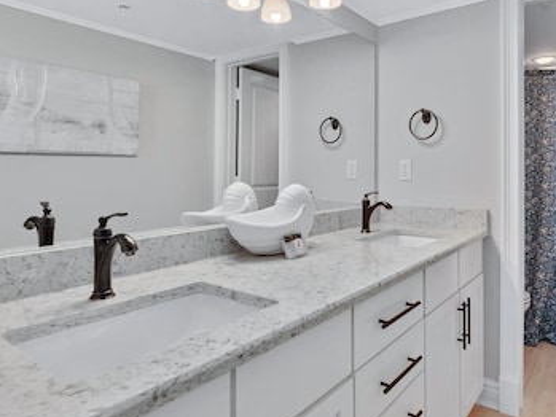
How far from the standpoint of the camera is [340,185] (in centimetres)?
225

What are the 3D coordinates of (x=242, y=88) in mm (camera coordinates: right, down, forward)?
(-129, -478, 1640)

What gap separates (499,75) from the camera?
1.95 meters

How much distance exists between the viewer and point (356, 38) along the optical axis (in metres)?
2.26

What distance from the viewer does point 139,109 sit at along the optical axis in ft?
4.30

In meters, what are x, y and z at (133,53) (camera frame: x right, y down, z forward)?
(-0.42, -0.47, 1.28)

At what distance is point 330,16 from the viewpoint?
2026mm

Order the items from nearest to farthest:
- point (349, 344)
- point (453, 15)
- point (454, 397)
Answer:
point (349, 344)
point (454, 397)
point (453, 15)

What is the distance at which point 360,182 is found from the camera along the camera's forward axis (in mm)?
2352

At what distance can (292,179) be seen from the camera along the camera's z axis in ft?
6.32

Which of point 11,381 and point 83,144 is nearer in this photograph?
point 11,381

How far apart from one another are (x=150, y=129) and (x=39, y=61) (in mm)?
339

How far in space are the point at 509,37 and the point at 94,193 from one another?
1951 mm

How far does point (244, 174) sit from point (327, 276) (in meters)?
0.60

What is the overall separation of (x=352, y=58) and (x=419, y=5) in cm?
46

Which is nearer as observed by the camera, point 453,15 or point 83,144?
point 83,144

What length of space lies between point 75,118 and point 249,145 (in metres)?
0.65

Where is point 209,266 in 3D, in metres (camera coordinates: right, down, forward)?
(-0.21, 0.18, 1.41)

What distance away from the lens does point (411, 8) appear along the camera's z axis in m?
2.18

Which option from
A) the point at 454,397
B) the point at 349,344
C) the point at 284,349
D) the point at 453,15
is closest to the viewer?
the point at 284,349

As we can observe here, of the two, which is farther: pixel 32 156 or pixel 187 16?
pixel 187 16

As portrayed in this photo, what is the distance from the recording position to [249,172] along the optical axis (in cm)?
169

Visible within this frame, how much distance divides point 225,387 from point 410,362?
0.82 metres
